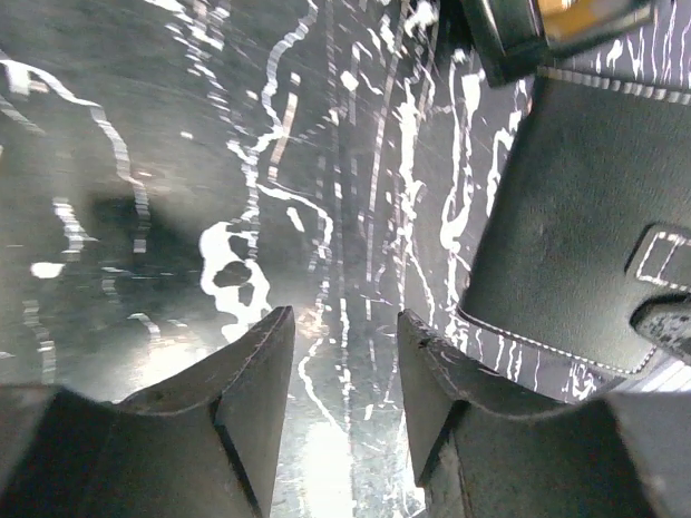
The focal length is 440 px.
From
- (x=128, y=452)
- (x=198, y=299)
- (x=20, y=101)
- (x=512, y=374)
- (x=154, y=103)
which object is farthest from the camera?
(x=512, y=374)

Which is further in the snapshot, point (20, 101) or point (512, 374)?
point (512, 374)

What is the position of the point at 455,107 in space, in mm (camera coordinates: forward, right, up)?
(229, 58, 80)

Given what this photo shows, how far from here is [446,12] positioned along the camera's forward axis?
213 millimetres

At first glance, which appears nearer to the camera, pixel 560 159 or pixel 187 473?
pixel 187 473

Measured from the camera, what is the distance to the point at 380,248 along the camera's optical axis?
0.712 ft

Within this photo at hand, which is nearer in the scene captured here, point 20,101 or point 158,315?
point 20,101

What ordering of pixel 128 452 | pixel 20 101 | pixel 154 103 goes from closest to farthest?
pixel 128 452 < pixel 20 101 < pixel 154 103

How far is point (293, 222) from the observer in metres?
0.187

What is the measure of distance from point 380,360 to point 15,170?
0.573ft

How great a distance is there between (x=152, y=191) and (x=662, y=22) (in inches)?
15.99

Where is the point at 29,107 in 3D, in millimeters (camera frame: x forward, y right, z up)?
(129, -94, 45)

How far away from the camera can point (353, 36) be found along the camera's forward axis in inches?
7.35

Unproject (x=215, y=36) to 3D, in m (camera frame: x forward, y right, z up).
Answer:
(0.155, -0.046, 0.080)

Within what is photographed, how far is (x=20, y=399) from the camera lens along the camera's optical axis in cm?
3.4

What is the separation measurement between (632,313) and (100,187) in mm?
191

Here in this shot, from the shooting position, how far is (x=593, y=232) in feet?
0.496

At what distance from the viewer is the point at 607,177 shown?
14.3 centimetres

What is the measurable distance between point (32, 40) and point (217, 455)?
0.132 meters

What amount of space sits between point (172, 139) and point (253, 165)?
31mm

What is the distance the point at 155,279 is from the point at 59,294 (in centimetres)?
3.0

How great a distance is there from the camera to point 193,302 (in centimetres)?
16.8

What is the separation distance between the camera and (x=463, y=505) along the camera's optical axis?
7.0cm
